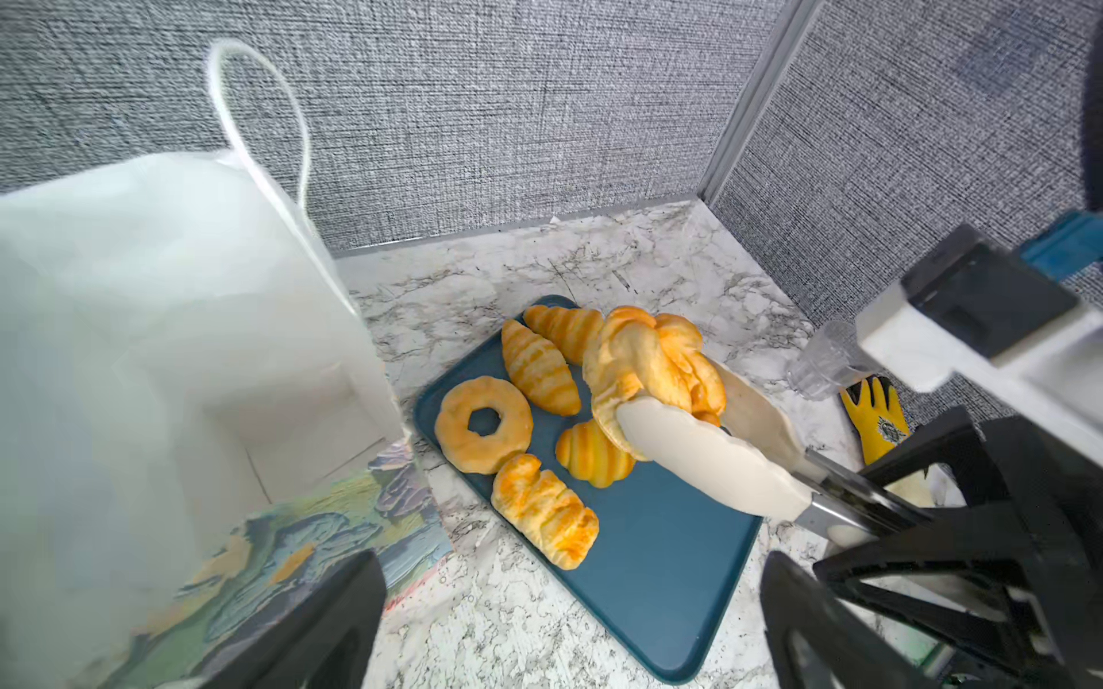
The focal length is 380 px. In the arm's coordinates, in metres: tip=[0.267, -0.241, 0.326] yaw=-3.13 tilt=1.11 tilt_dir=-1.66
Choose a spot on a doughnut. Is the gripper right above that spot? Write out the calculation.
Doughnut: pixel (483, 424)
Going straight down, the gripper lands at: (492, 634)
Gap right in the image ~ -0.030 m
Gap up in the image ~ 0.183 m
Image right, in the arm's axes = (cos(yaw), sin(yaw)) = (cos(-3.13), sin(-3.13)) = (-1.000, -0.012)
Image up, in the arm's axes = (-sin(yaw), cos(yaw)) = (0.012, -1.000)
Move = gap right * image right + gap up * image up = -0.030 * (-1.000, -0.012) + 0.183 * (0.012, -1.000) = (0.032, -0.183) m
Target = tip + move = (0.267, -0.241) + (0.032, -0.183) = (0.299, -0.424) m
Length of the move = sqrt(0.032**2 + (-0.183)**2) = 0.186 m
Lined up (within 0.02 m)? 0.186 >= 0.02, so no
